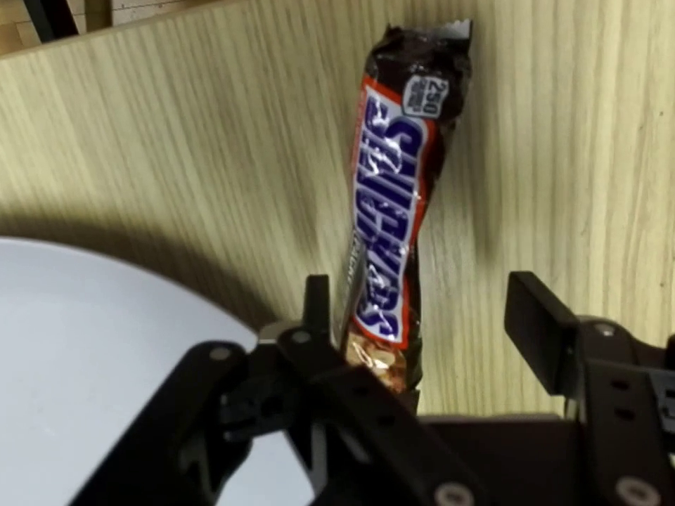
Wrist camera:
Input: which of the surface at (x=560, y=381) and the light grey plate at (x=12, y=352) does the camera see from farther away
a. the surface at (x=560, y=381)
b. the light grey plate at (x=12, y=352)
Output: b. the light grey plate at (x=12, y=352)
Input: whats closer to the camera the surface at (x=531, y=487) or the surface at (x=428, y=187)
a. the surface at (x=531, y=487)
b. the surface at (x=428, y=187)
Output: a. the surface at (x=531, y=487)
Input: The surface at (x=271, y=137) or the surface at (x=34, y=432), farther from camera?
a. the surface at (x=34, y=432)
b. the surface at (x=271, y=137)
Output: a. the surface at (x=34, y=432)
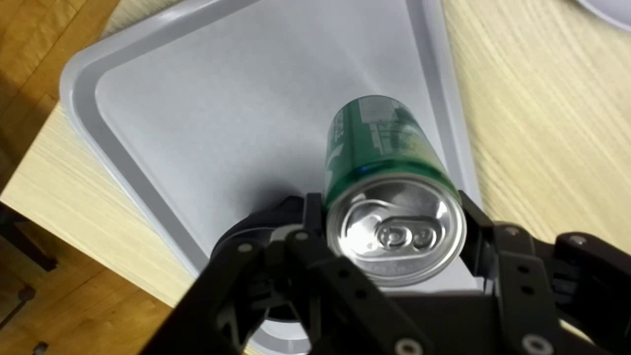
Input: which of the green Sprite can at (x=382, y=131) and the bowl at (x=262, y=217) does the camera see from farther away
a. the bowl
b. the green Sprite can
Output: a. the bowl
Input: whats closer to the camera the surface at (x=205, y=188) or the surface at (x=285, y=335)
a. the surface at (x=205, y=188)
b. the surface at (x=285, y=335)
Output: a. the surface at (x=205, y=188)
Input: The surface at (x=368, y=175) or the surface at (x=70, y=275), farther from camera?
a. the surface at (x=368, y=175)
b. the surface at (x=70, y=275)
Output: b. the surface at (x=70, y=275)
